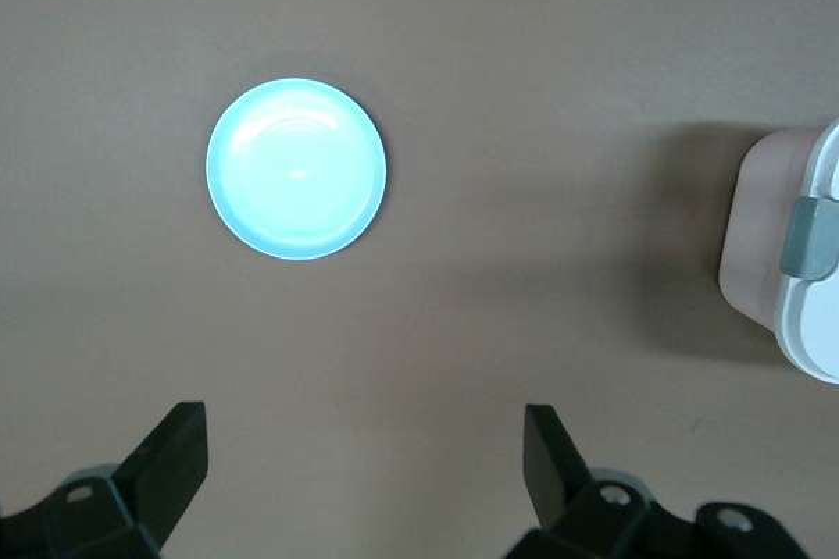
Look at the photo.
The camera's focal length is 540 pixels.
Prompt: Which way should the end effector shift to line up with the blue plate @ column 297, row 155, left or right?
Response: left

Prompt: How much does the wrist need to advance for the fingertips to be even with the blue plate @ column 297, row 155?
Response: 41.1cm

